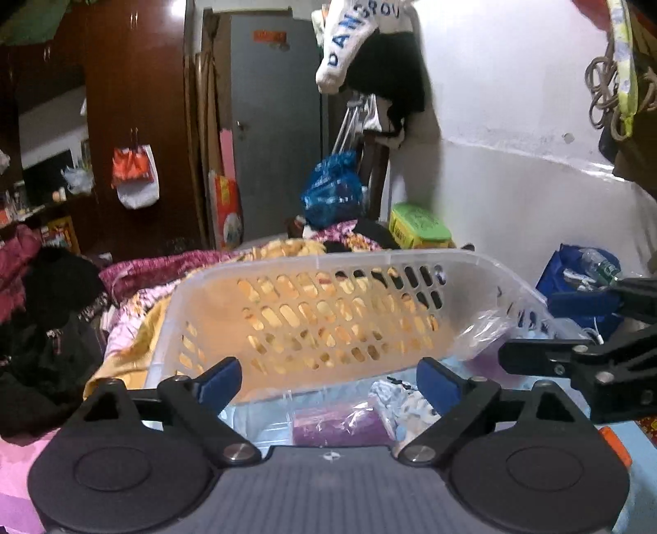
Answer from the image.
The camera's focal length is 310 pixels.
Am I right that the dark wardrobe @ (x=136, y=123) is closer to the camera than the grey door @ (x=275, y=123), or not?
Yes.
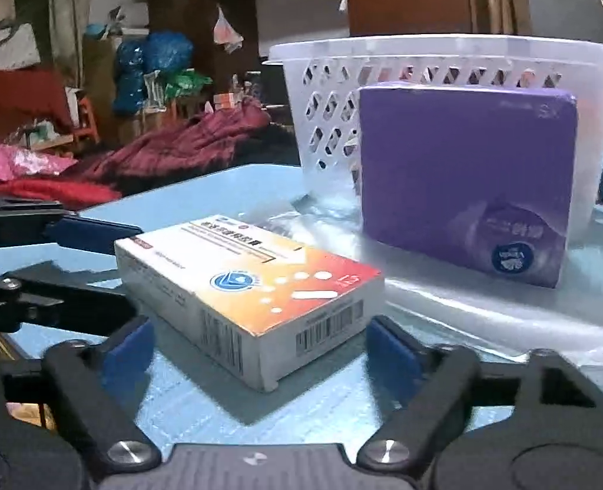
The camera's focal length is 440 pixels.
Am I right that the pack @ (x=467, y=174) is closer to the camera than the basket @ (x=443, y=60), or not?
Yes.
